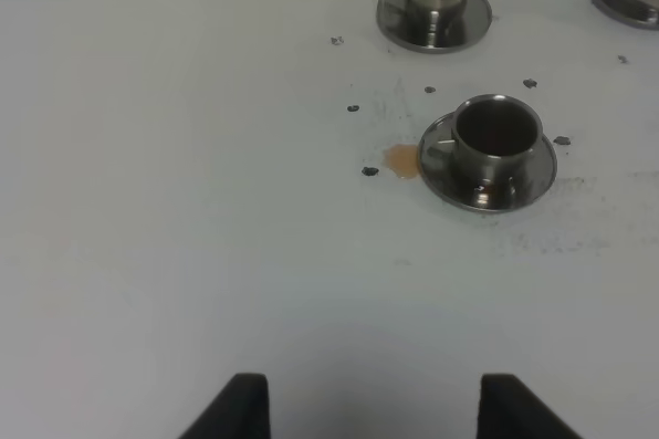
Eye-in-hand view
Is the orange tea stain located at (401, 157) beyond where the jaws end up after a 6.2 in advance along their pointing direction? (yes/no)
yes

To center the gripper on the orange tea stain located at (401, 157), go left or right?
right

